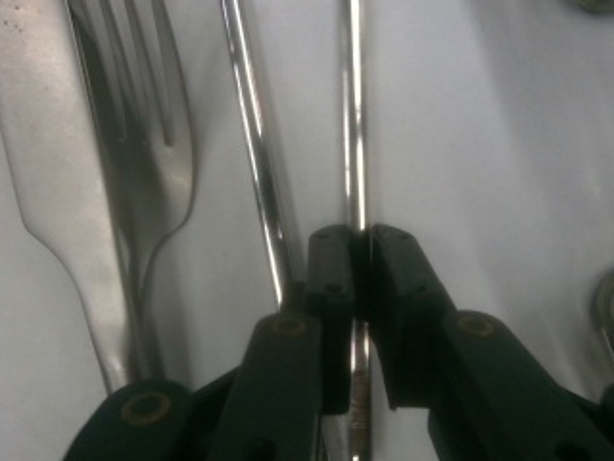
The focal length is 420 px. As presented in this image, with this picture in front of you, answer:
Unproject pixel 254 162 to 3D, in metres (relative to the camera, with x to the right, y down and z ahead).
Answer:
(-0.013, -0.017, 0.107)

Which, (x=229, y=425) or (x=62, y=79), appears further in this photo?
(x=62, y=79)

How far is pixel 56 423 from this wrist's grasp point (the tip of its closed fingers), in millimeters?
99

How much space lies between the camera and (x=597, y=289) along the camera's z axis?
106mm

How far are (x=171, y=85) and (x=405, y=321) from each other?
3.17 inches

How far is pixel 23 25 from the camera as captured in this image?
0.085m

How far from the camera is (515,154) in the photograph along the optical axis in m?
0.103

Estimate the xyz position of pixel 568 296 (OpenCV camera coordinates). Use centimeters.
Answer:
(6.9, 1.7, 10.7)

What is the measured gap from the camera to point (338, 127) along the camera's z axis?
10.4cm

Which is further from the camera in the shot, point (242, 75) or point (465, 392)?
point (242, 75)

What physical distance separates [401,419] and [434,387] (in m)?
0.047

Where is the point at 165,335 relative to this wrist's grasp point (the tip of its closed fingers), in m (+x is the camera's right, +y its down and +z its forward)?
(-0.051, 0.022, 0.004)

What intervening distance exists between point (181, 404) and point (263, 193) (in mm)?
65

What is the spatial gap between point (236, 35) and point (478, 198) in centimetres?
7.3

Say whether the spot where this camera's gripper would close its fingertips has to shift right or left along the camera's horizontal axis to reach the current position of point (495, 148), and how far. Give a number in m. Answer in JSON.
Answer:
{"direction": "right", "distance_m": 0.035}

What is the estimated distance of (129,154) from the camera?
3.99 inches

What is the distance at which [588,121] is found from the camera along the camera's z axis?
0.100 metres

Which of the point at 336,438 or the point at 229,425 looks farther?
the point at 336,438

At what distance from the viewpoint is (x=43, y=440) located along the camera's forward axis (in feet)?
0.404

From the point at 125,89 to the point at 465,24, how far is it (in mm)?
83

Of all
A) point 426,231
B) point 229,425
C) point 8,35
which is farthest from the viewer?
point 426,231

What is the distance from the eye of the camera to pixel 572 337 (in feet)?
0.356

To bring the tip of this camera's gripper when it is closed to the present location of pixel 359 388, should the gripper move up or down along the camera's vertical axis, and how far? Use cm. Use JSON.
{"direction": "down", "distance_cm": 3.2}

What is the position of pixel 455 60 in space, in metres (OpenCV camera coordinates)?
(0.036, -0.041, 0.100)

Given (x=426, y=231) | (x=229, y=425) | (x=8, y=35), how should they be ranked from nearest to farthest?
(x=229, y=425)
(x=8, y=35)
(x=426, y=231)

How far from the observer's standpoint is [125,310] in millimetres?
100

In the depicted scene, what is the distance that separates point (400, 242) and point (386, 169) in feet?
0.088
